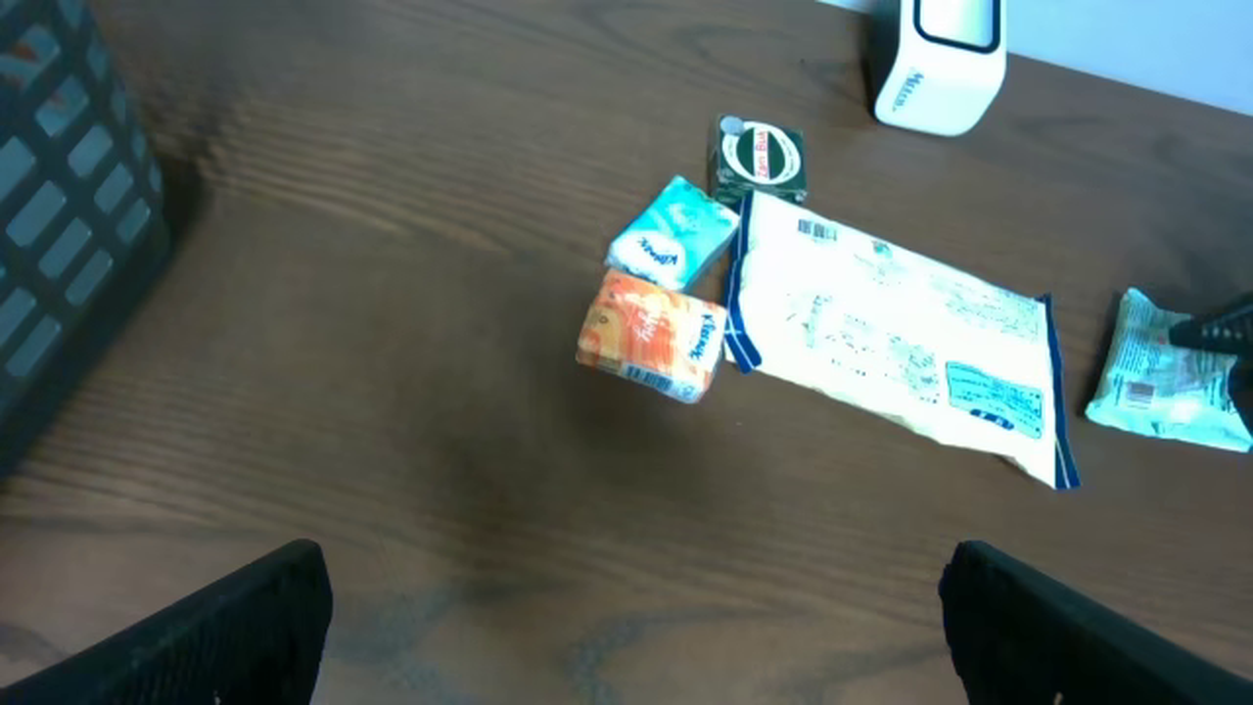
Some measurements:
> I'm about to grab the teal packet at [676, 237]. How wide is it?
Looks like 2.0 inches.
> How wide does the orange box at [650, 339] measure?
2.9 inches wide.
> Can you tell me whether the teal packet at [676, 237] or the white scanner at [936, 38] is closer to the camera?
It's the teal packet.
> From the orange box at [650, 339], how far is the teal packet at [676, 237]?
They're about 2.7 inches apart.
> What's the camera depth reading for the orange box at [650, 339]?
13.5 inches or so.
